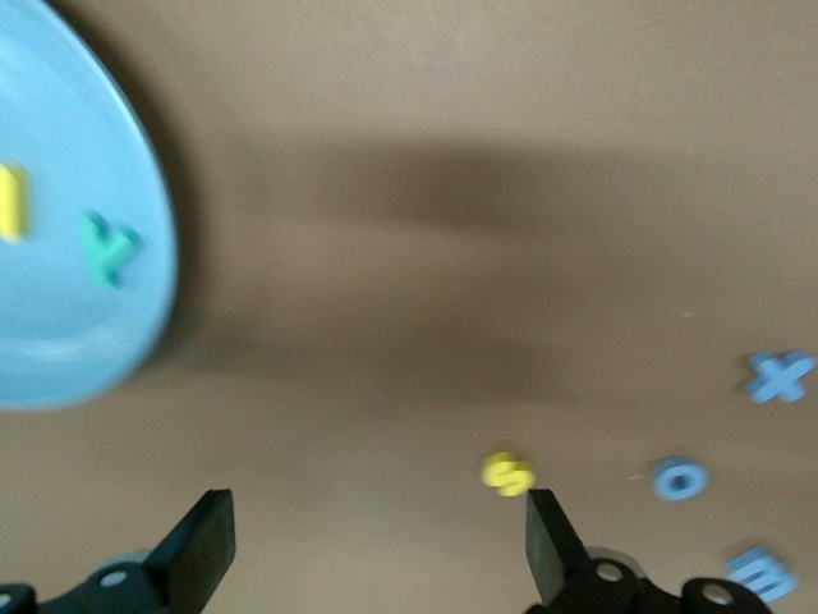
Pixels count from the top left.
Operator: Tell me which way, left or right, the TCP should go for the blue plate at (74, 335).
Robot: left
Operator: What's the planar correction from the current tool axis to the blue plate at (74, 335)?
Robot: left 16 centimeters, up 4 centimeters
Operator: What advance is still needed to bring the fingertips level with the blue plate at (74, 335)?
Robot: 8 centimeters
